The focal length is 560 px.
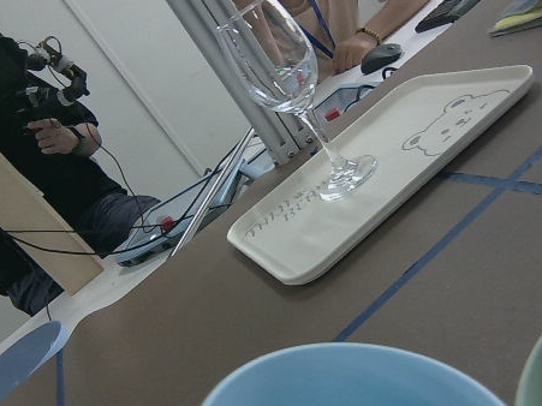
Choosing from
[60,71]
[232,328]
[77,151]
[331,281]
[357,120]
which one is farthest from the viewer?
[77,151]

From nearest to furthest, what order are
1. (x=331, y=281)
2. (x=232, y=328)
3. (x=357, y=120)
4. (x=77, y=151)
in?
(x=331, y=281) < (x=232, y=328) < (x=357, y=120) < (x=77, y=151)

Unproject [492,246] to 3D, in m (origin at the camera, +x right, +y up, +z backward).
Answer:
(0.145, -0.029, -0.358)

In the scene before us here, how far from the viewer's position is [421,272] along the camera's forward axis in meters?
0.38

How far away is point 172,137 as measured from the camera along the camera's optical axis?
8.706 feet

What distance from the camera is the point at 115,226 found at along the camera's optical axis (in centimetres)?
144.3

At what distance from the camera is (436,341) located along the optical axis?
318 mm

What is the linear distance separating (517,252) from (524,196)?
0.06 metres

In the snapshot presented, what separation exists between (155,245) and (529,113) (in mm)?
797

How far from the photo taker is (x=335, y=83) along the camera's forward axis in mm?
1412

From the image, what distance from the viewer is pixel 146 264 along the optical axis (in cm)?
113.3

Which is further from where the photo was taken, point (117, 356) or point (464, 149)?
point (117, 356)

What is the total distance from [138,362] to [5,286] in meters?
1.20

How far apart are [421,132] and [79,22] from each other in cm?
221.9

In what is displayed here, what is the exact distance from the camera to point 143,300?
0.67 m

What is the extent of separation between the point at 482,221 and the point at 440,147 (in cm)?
14.6

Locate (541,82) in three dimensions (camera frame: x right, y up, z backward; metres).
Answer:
(0.249, 0.112, -0.509)

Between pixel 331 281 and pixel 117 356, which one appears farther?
pixel 117 356

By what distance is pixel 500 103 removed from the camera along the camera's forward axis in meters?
0.49

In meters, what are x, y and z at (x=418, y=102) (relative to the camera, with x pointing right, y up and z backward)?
(0.172, 0.117, -0.649)

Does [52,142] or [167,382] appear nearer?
[167,382]

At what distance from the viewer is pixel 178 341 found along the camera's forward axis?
523 mm

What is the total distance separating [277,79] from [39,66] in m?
0.91
